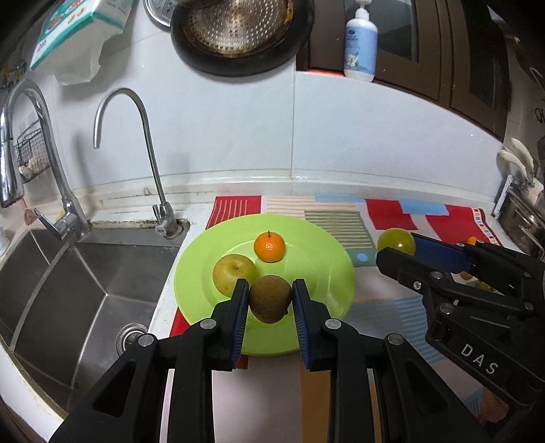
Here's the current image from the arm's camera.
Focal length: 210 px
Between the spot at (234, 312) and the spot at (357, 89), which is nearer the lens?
the spot at (234, 312)
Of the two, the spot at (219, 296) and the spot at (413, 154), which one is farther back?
the spot at (413, 154)
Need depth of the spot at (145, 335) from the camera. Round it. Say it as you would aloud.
seven centimetres
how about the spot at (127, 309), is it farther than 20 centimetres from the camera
yes
